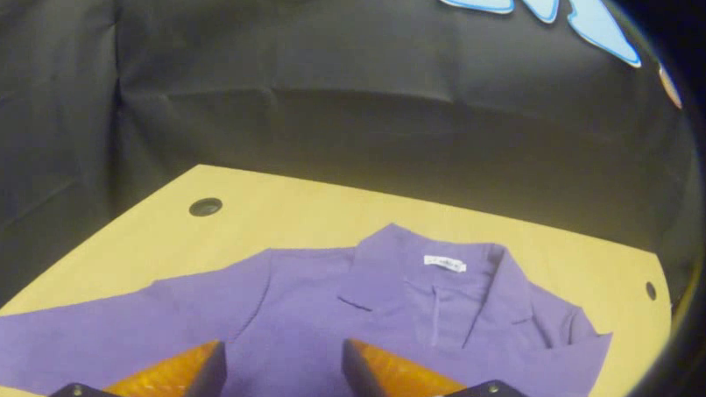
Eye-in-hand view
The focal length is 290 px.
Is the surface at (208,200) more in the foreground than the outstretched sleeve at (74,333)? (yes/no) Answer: No
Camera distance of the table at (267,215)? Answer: Roughly 15.2 inches
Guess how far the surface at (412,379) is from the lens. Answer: Roughly 3.7 inches
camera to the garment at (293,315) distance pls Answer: Roughly 9.0 inches
